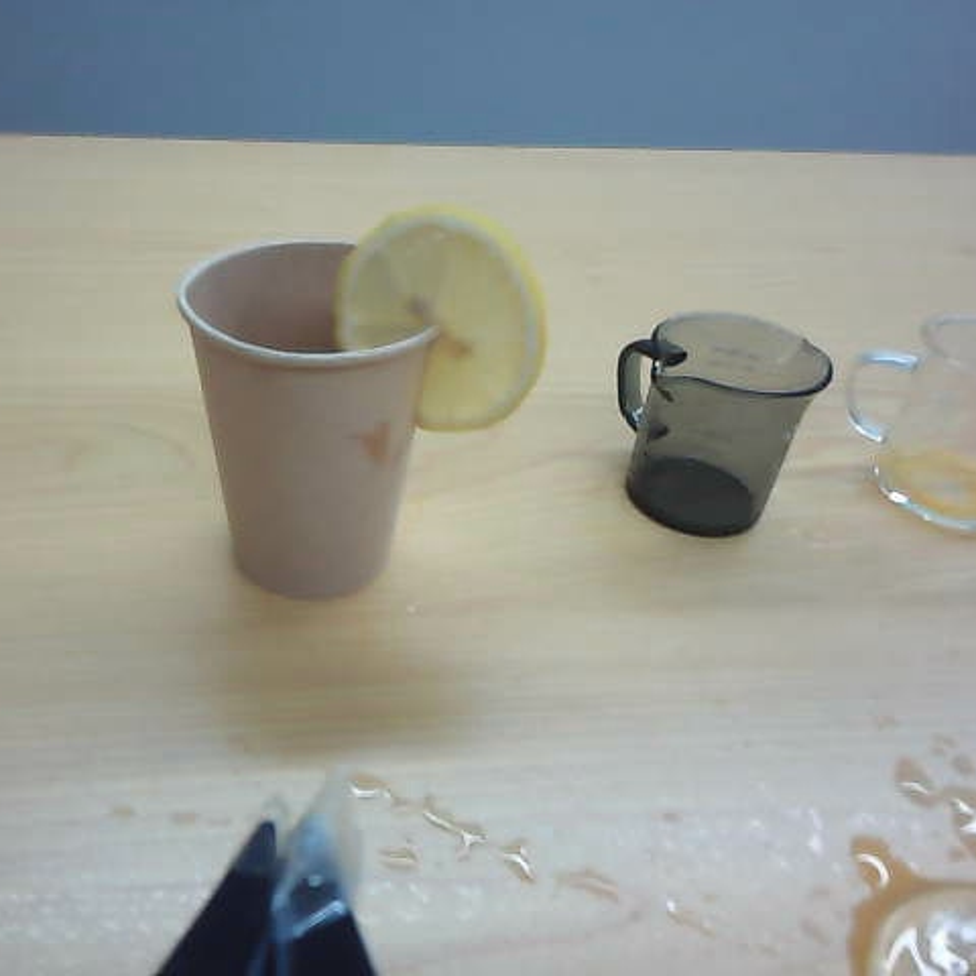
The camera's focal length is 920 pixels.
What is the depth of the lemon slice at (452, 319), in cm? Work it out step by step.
Actual size ~ 6.0 cm
Endpoints: (366, 235), (528, 393)
Apparent size = sqrt((528 - 366)**2 + (393 - 235)**2) = 226 px
Depth = focal length * actual size / apparent size = 920 * 6.0 / 226 = 24.4 cm
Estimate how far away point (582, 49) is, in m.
0.66
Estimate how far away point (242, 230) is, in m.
0.53
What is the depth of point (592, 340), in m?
0.45
